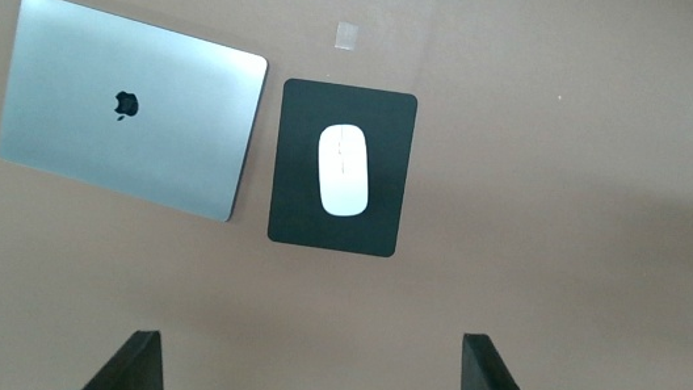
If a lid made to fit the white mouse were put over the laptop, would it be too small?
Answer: yes
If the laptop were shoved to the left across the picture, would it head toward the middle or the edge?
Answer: the edge
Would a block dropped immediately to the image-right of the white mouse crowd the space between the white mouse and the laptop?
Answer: no
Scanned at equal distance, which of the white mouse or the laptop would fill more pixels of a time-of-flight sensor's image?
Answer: the laptop
